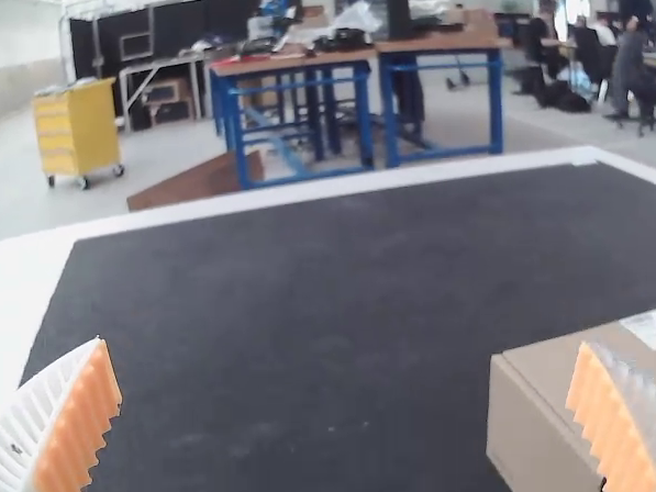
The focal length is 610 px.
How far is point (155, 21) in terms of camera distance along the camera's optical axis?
658.6 centimetres

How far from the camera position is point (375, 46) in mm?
2960

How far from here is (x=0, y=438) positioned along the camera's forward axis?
3.50 inches

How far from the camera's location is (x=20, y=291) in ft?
2.50

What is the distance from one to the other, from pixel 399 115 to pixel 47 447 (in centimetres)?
405.3

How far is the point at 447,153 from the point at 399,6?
96.9 centimetres

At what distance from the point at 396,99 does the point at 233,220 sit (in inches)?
123.21

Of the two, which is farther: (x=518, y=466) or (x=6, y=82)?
(x=6, y=82)

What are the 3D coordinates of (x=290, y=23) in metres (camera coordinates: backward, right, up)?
(-3.717, -0.252, 1.452)

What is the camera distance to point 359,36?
299.0cm

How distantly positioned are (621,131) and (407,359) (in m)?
5.17

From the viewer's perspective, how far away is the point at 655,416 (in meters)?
0.09

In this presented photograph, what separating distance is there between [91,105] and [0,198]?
48.50 inches

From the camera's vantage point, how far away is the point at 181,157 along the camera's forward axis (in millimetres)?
4876

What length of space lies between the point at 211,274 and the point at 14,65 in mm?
7708

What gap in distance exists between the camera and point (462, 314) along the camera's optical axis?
0.58 meters

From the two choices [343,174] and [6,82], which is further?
[6,82]

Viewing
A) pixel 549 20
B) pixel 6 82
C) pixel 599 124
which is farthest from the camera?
pixel 6 82

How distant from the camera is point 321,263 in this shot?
2.434 feet

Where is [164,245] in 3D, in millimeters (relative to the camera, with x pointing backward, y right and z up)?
(-859, -239, 1)

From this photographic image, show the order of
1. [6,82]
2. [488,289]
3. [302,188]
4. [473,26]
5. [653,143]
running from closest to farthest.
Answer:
[488,289] < [302,188] < [473,26] < [653,143] < [6,82]

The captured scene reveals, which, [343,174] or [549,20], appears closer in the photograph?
[343,174]

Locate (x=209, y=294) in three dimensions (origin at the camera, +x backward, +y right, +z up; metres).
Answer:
(-0.684, -0.136, -0.056)
